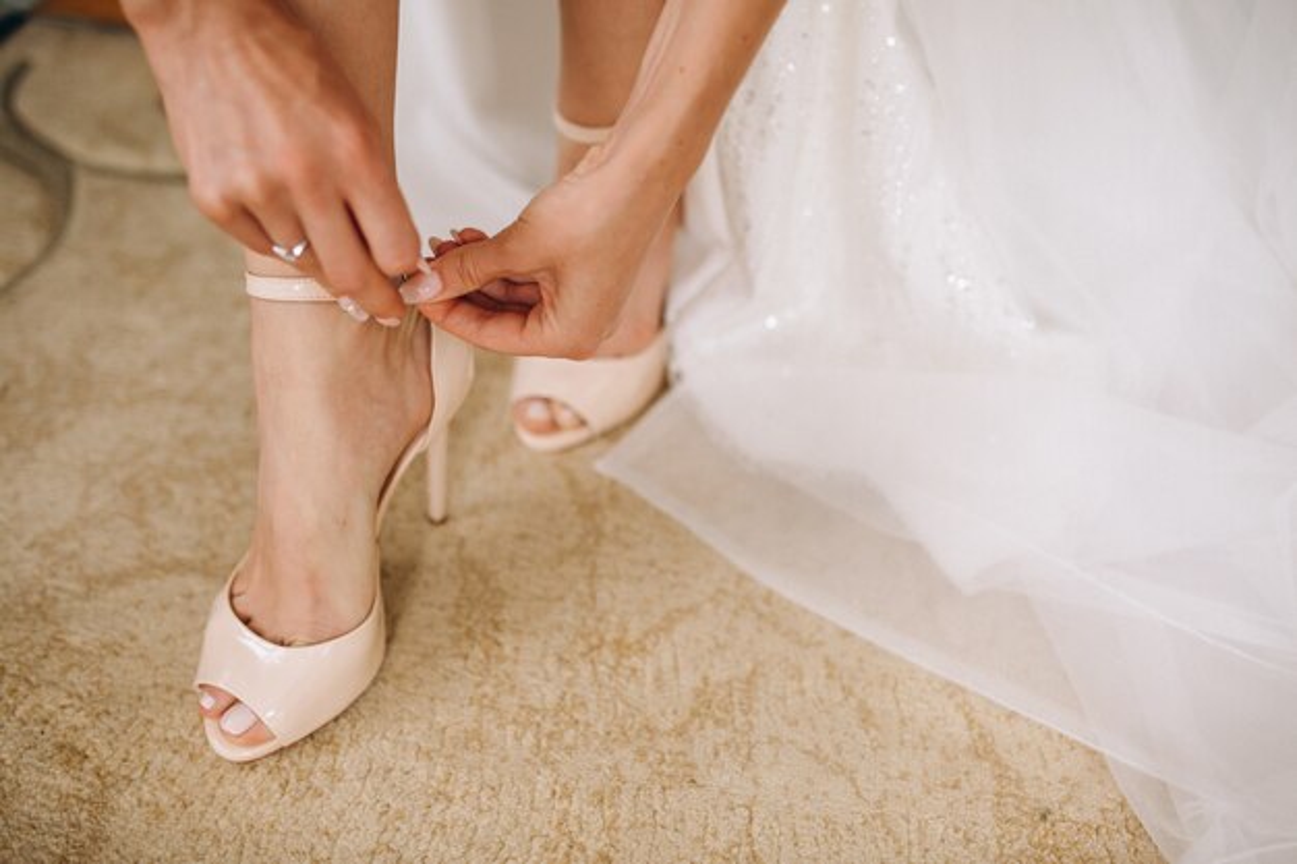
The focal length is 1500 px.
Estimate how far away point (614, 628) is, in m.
0.708
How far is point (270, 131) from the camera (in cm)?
53.2
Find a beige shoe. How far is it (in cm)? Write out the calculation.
Location: (355, 651)
Edges: (251, 759), (434, 328)
Apparent span = sqrt((434 - 251)^2 + (759 - 328)^2) = 468 px
Actual span: about 20.0 cm
Depth = focal length * actual span / apparent span = 1500 * 20.0 / 468 = 64.1 cm
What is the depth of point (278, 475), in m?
0.648
